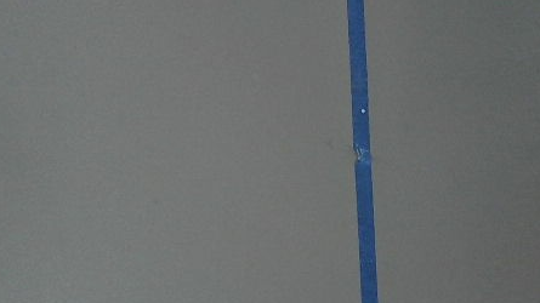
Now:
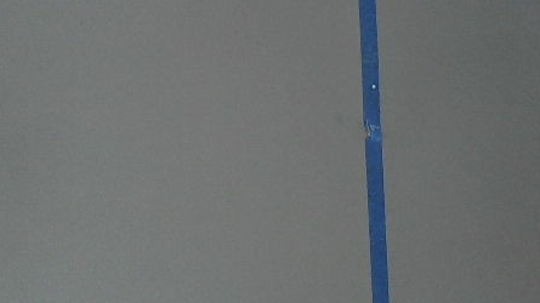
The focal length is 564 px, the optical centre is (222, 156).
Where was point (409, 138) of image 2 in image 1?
[398, 162]
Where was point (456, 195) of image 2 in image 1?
[445, 218]
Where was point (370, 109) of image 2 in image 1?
[360, 133]
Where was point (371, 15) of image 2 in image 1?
[361, 40]
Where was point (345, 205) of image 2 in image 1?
[335, 228]
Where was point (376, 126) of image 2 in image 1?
[366, 150]
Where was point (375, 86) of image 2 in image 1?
[365, 110]
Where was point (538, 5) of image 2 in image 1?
[524, 31]
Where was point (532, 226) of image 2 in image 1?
[519, 248]
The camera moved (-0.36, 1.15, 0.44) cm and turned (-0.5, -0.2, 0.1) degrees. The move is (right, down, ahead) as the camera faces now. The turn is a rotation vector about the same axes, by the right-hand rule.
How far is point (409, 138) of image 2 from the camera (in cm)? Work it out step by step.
Same point in image 1: (398, 162)
Lens distortion: small
Without the rotation = (398, 162) rotated by (0.5, 0.2, -0.1) degrees = (400, 157)
Disparity in y = 157 - 138 = 19 px
Pixels from centre = 157 - 156 = 1 px
Depth = (focal length * move down - pixels from centre * move ahead) / disparity = (564 * 1.15 - 1 * 0.44) / 19 = (648.6 - 0.44) / 19 = 648.16 / 19 = 34.1 cm
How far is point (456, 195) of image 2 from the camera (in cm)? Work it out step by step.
Same point in image 1: (445, 218)
Lens distortion: small
Without the rotation = (445, 218) rotated by (0.5, 0.2, -0.1) degrees = (447, 213)
Disparity in y = 213 - 195 = 18 px
Pixels from centre = 213 - 156 = 57 px
Depth = (focal length * move down - pixels from centre * move ahead) / disparity = (564 * 1.15 - 57 * 0.44) / 18 = (648.6 - 25.08) / 18 = 623.52 / 18 = 34.6 cm
